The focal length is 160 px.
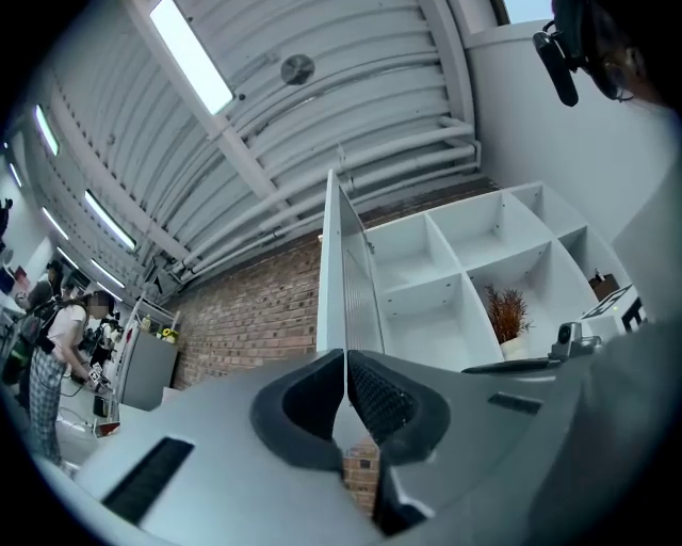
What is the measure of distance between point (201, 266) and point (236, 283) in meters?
0.782

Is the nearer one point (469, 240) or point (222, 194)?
point (469, 240)

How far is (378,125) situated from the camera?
1053mm

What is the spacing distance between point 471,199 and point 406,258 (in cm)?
41.3

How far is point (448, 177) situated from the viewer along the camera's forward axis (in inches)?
46.49

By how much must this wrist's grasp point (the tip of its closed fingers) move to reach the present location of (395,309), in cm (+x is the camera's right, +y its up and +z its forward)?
(19.7, -10.0, 47.9)

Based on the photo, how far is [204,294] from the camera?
1781mm

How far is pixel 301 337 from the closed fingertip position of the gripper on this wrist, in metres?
0.861

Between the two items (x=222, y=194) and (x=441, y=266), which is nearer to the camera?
(x=441, y=266)

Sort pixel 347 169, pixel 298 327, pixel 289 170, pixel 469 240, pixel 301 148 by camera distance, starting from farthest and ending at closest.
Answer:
pixel 289 170 > pixel 301 148 > pixel 347 169 > pixel 298 327 > pixel 469 240

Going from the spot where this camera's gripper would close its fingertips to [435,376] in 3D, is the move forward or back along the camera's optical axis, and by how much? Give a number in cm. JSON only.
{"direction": "back", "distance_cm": 5.0}

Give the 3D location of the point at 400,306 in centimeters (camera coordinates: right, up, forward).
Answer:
(21.4, -13.6, 56.8)

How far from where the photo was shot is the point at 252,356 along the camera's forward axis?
0.914 metres

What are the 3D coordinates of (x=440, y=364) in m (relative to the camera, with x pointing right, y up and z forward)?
(0.359, -0.345, 0.485)

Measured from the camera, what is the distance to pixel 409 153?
1.175 meters

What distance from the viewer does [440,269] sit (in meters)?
0.627

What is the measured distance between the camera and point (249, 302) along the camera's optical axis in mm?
1246

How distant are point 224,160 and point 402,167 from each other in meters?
1.608

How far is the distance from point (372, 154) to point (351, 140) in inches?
17.38

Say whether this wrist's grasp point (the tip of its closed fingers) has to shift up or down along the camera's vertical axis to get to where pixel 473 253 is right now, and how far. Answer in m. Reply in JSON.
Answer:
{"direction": "up", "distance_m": 0.134}

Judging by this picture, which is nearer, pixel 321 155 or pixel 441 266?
pixel 441 266

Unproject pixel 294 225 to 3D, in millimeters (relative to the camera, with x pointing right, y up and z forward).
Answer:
(-426, 398, 1385)

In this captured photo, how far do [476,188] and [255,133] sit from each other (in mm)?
1911

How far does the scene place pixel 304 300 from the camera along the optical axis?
1.020 meters

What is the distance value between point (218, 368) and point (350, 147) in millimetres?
2132

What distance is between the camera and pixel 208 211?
1563 mm

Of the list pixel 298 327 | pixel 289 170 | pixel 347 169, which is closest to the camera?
pixel 298 327
